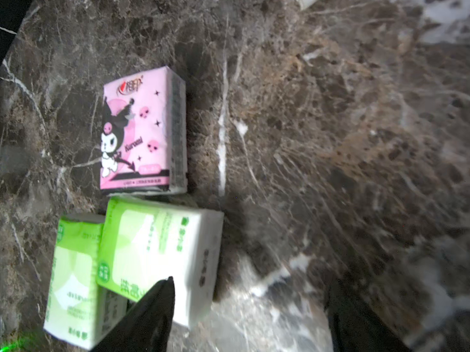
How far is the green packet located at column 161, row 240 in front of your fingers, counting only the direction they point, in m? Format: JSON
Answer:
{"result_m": 0.023}
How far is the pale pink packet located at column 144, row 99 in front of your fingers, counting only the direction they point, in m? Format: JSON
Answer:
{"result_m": 0.072}
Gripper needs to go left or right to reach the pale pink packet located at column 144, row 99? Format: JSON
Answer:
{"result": "left"}
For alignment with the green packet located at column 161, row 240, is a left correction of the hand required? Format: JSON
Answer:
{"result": true}
